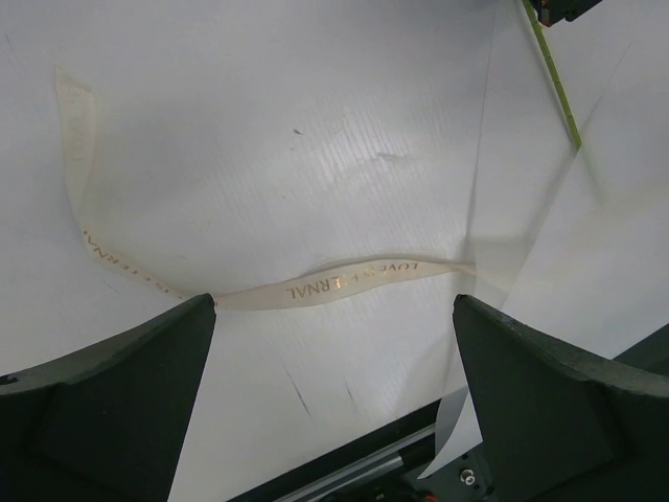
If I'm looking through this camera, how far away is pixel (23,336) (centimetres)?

around 30.1 cm

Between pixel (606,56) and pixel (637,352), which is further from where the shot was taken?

pixel (637,352)

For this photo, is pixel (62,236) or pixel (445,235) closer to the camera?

pixel (62,236)

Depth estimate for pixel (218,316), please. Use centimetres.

around 32.7 cm

